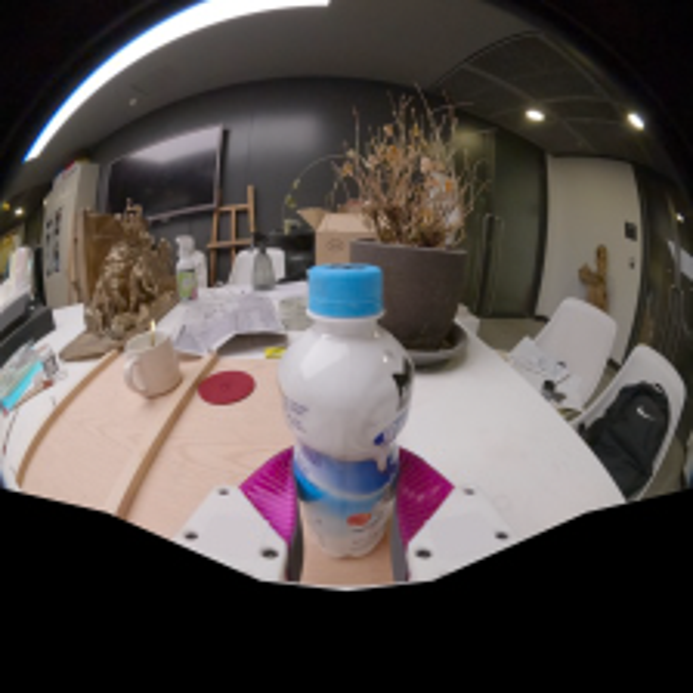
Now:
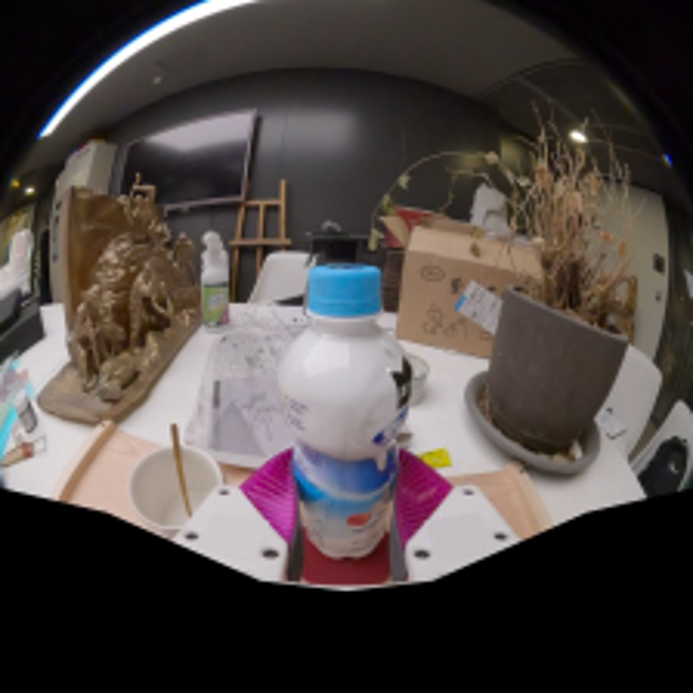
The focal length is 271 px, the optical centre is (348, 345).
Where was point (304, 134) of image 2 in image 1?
[267, 142]
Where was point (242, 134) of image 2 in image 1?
[212, 147]
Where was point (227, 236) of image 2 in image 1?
[202, 239]
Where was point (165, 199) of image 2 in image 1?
[148, 211]
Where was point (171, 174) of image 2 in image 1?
[152, 188]
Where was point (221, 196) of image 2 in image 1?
[196, 205]
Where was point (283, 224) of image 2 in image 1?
[252, 225]
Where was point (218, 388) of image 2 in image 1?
[183, 328]
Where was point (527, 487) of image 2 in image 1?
hidden
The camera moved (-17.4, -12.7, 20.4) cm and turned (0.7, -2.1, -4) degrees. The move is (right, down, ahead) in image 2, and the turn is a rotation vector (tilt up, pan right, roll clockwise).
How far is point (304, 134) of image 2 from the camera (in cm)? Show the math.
Same point in image 1: (267, 142)
Lens distortion: too large to triangulate
Depth by eye: about 170.8 cm
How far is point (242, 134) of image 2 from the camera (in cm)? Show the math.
Same point in image 1: (212, 147)
Lens distortion: too large to triangulate
Depth by eye: about 158.1 cm
